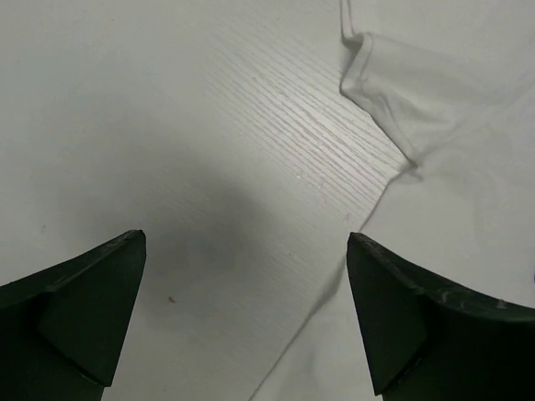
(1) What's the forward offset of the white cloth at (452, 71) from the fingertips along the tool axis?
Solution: 16.1 cm
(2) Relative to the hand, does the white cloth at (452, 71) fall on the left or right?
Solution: Right
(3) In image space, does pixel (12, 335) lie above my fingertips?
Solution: No
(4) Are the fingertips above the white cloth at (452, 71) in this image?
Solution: No
